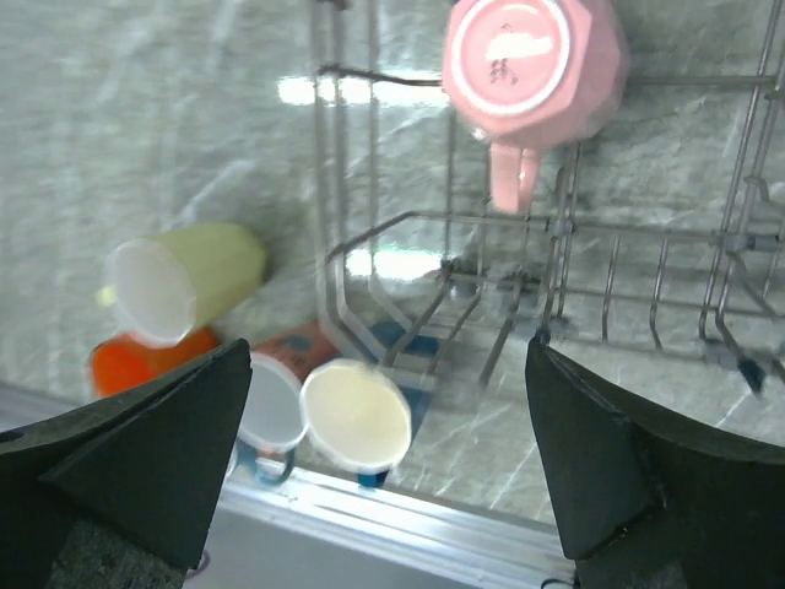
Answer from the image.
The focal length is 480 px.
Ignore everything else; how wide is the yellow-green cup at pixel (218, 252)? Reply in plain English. A gripper closing on the yellow-green cup at pixel (218, 252) needs an opening of about 7.3cm.
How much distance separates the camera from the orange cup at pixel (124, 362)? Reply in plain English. The camera sees the orange cup at pixel (124, 362) at a depth of 46.5cm.
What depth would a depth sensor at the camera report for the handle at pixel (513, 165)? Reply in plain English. In this image, the depth of the handle at pixel (513, 165) is roughly 23.8cm.
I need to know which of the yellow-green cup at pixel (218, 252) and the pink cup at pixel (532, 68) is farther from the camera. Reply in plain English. Ranking the yellow-green cup at pixel (218, 252) and the pink cup at pixel (532, 68) by depth, the farther comes out as the yellow-green cup.
